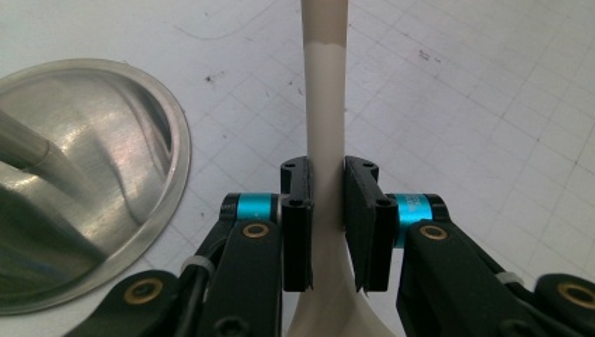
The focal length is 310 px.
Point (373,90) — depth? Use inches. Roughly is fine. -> 8 inches
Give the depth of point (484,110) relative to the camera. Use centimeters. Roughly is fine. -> 19 centimeters
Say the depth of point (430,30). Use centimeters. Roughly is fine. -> 22 centimeters
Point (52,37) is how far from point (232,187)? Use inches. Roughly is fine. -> 7 inches
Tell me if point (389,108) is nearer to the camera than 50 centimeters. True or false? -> true
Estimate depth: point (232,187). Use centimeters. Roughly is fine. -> 17 centimeters
